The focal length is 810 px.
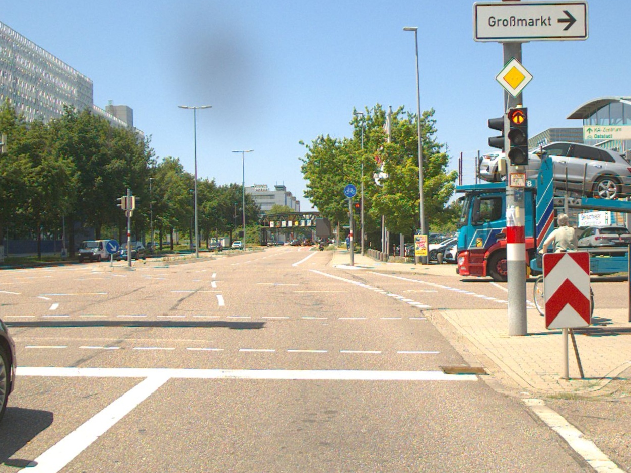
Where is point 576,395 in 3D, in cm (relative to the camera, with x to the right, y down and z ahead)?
(250, 145, 763)

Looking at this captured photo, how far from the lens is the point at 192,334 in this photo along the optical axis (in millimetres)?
12237

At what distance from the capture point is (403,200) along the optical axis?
127 feet

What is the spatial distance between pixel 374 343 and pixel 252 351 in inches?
68.9

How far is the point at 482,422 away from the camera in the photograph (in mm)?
6549

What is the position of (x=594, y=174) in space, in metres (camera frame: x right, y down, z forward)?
(8.34, -1.77, 23.83)

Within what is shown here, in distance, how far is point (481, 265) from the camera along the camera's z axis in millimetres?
24158

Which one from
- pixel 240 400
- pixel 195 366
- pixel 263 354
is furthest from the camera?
pixel 263 354

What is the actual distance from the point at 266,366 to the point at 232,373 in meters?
0.52

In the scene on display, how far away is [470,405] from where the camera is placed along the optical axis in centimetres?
728

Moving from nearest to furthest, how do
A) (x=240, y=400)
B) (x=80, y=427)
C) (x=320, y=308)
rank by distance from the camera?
(x=80, y=427)
(x=240, y=400)
(x=320, y=308)

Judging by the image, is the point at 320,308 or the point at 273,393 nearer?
the point at 273,393

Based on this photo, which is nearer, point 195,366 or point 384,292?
point 195,366

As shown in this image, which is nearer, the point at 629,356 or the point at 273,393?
the point at 273,393

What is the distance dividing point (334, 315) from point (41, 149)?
63388mm

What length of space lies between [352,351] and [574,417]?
4304 mm

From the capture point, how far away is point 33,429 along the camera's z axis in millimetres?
6448

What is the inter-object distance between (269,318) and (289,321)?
1.96ft

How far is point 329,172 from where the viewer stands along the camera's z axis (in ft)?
235

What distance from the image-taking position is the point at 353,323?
1388 centimetres

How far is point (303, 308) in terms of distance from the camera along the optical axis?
1661 centimetres

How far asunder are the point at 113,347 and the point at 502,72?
663 cm

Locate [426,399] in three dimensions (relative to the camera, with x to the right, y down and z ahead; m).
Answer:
(1.04, 1.46, 7.60)
